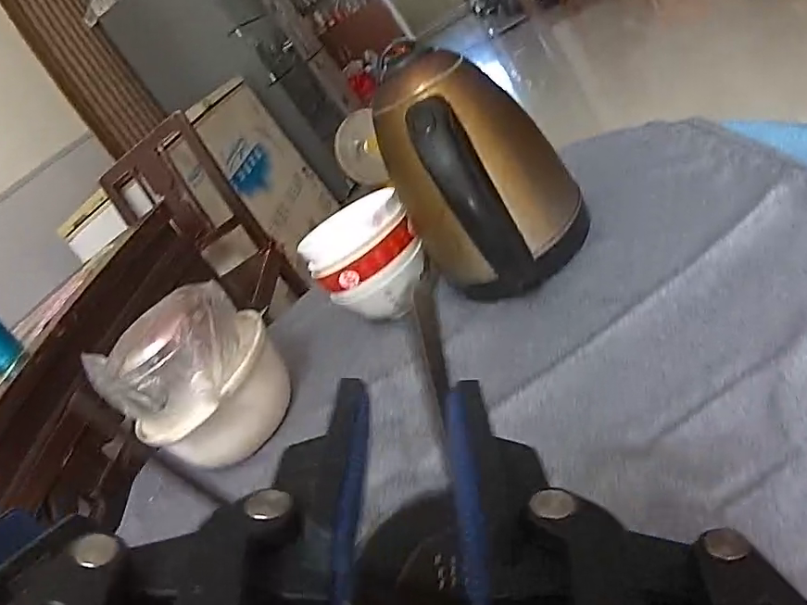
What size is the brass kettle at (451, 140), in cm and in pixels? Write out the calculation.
Real size ≈ 21.6 cm
Opposite edges: (402, 64), (543, 281)
Size in the image = √((543 − 402)² + (281 − 64)²) = 259 px
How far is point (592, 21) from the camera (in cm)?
322.8
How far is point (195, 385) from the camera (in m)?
0.483
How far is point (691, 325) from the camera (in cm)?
34.7
